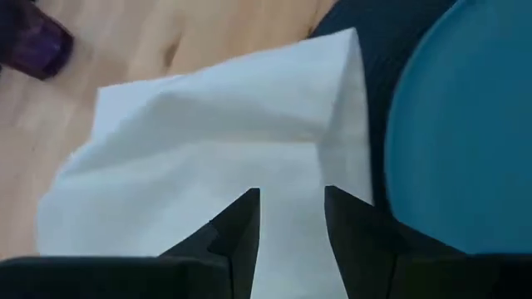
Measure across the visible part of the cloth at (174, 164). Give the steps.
Actual size ≈ 20.9 cm
Opposite edges: (63, 166), (368, 163)
Size in the image = √((368 − 63)² + (166 − 163)²) = 305 px
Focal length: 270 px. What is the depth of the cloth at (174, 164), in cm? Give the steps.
Distance from the camera = focal length × actual size ÷ size in the image = 270 × 20.9 ÷ 305 = 18.5 cm
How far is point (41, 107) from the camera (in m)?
0.266
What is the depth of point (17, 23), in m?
0.232
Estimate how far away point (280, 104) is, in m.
0.160
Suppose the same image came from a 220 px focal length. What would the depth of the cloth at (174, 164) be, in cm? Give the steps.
Distance from the camera = focal length × actual size ÷ size in the image = 220 × 20.9 ÷ 305 = 15.1 cm
